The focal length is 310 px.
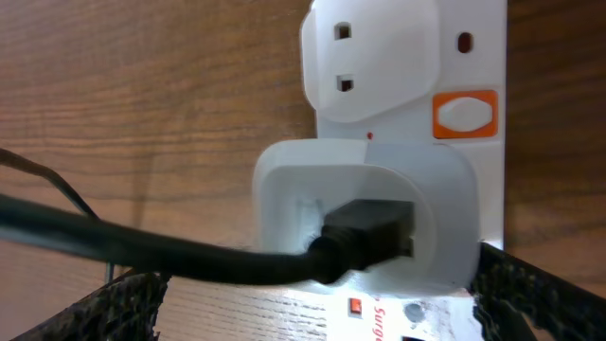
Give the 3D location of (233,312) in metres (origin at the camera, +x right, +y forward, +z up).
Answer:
(-0.040, 0.182, -0.085)

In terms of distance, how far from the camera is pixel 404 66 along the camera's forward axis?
0.105 m

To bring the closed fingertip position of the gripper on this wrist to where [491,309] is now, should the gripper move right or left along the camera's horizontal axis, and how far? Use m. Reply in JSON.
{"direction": "right", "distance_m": 0.047}

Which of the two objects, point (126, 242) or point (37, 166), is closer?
point (126, 242)

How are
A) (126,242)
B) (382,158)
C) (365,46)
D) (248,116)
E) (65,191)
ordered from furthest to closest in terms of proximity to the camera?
(65,191) > (248,116) > (365,46) > (382,158) > (126,242)

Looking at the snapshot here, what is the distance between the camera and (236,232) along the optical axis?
17.5 cm

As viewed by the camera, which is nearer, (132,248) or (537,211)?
(132,248)

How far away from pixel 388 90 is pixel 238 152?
91 millimetres

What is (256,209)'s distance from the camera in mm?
103

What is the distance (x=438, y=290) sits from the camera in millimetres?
84

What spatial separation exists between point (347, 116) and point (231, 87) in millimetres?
79

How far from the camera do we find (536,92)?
0.379 feet

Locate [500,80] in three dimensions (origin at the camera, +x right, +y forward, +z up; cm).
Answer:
(6.7, 10.2, 3.0)

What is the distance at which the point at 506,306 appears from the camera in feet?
0.229

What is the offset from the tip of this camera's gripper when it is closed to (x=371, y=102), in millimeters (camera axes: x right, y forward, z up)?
(26, 15, 58)

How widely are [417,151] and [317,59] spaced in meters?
0.054

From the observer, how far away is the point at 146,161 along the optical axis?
19.5 cm

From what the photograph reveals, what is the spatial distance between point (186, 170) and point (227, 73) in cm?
6.2

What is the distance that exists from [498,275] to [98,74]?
9.47 inches

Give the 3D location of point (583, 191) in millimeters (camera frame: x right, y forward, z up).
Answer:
(106, 114, -9)

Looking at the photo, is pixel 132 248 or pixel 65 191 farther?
pixel 65 191

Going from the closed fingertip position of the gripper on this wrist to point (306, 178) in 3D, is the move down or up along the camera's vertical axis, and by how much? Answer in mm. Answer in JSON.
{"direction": "up", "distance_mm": 32}

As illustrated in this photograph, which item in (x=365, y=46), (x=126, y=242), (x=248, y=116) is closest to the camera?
(x=126, y=242)

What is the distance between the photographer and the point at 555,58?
4.43 inches

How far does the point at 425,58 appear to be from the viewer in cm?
10.2

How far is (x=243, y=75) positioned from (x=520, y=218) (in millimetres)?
143

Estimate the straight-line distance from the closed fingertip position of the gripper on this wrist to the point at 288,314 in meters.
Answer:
0.087
